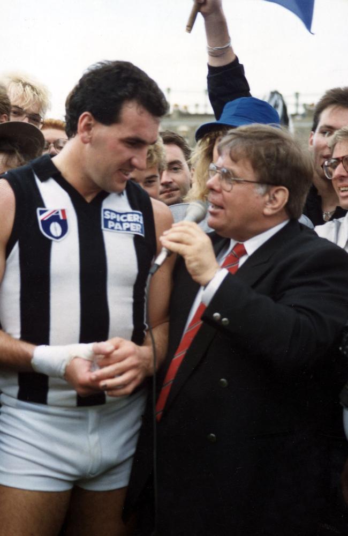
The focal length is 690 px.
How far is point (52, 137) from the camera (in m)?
5.252
